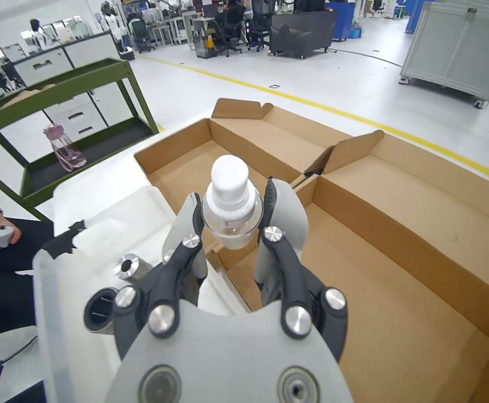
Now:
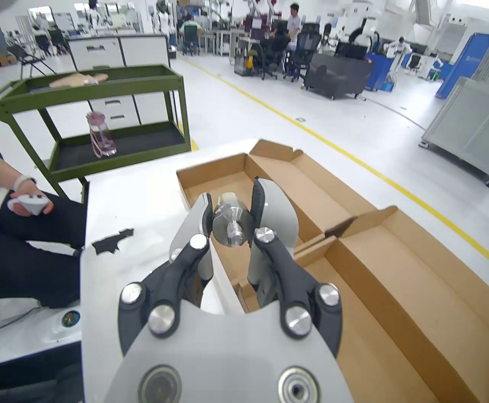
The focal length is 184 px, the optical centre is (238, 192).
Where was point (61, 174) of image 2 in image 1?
[34, 197]
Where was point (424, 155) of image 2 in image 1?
[406, 91]
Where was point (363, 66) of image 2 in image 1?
[326, 17]
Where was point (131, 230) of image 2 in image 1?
[81, 222]
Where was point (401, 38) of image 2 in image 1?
out of view
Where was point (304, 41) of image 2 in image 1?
[261, 7]
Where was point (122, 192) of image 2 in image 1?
[87, 193]
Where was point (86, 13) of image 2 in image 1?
[33, 38]
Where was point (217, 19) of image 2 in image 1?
[166, 7]
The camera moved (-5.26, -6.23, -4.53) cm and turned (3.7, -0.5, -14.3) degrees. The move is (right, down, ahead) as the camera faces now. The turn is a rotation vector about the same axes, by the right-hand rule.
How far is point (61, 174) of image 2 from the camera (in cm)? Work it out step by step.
Match in image 1: (34, 197)
Lens distortion: too large to triangulate
Estimated depth ≈ 76.4 cm
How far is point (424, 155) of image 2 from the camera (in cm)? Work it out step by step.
Match in image 1: (406, 91)
Lens distortion: too large to triangulate
Estimated depth ≈ 179.6 cm
